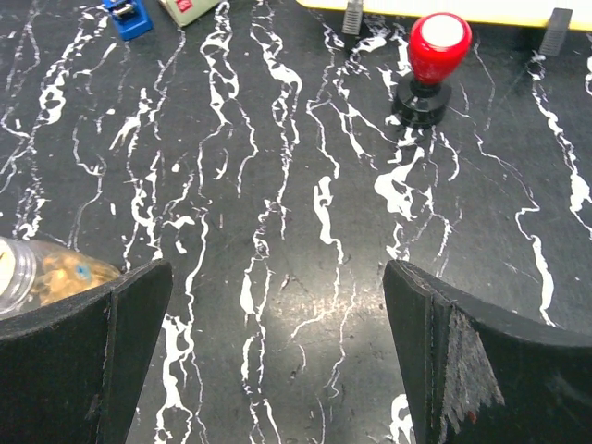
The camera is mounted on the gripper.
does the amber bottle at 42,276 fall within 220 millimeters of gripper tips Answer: yes
